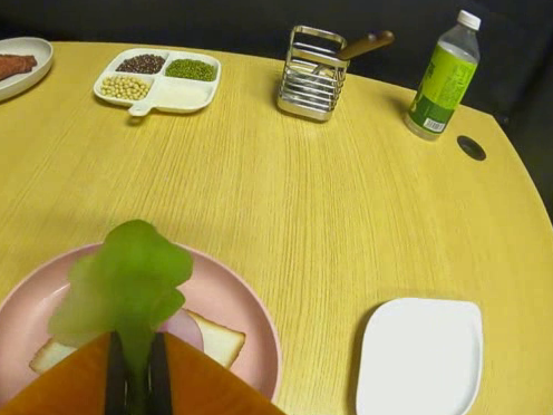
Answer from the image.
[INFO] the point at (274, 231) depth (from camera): 13 in
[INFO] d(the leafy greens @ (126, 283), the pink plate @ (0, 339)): 5 in
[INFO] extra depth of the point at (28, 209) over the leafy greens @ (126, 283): 5 in
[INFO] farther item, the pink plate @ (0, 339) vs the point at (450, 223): The point at (450, 223)
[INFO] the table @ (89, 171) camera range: 13 in
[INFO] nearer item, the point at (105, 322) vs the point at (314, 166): The point at (105, 322)
